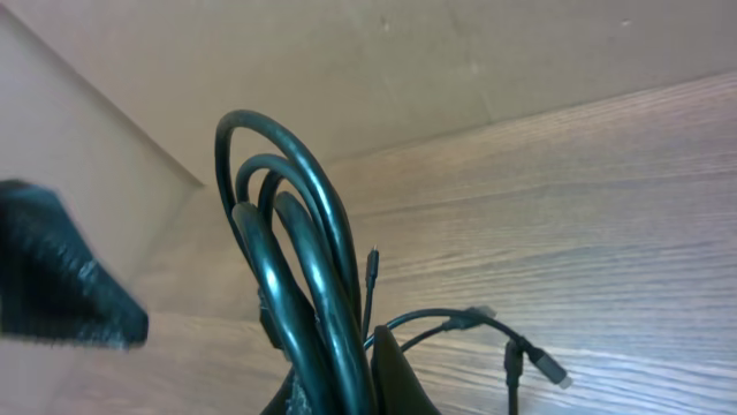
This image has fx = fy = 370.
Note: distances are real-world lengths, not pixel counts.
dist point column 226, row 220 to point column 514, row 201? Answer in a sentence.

The 3D distance between point column 226, row 220 and point column 514, row 201 comes to 66.8 centimeters.

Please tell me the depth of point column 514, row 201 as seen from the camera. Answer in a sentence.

In this image, the depth of point column 514, row 201 is roughly 52.2 centimeters.

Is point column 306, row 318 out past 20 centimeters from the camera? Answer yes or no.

no

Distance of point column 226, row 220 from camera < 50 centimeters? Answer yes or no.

no

